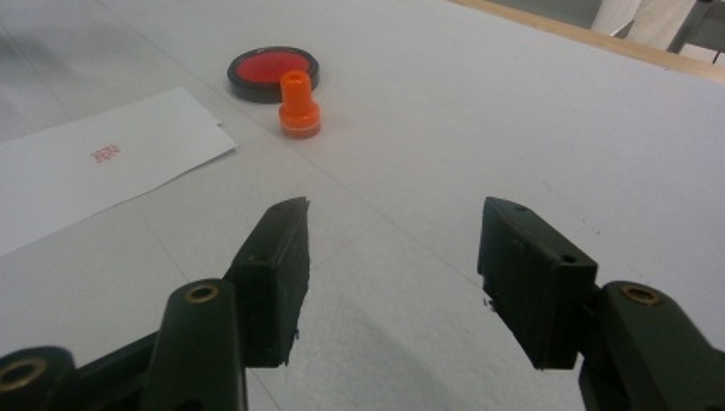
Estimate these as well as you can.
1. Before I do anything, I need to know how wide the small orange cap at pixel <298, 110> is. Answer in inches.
about 0.8 in
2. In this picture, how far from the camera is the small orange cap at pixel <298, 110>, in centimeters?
about 22.8 cm
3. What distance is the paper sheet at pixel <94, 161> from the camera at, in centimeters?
about 22.4 cm
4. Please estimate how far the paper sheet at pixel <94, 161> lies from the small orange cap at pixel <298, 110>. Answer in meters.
about 0.127 m
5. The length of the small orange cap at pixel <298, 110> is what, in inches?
about 1.6 in
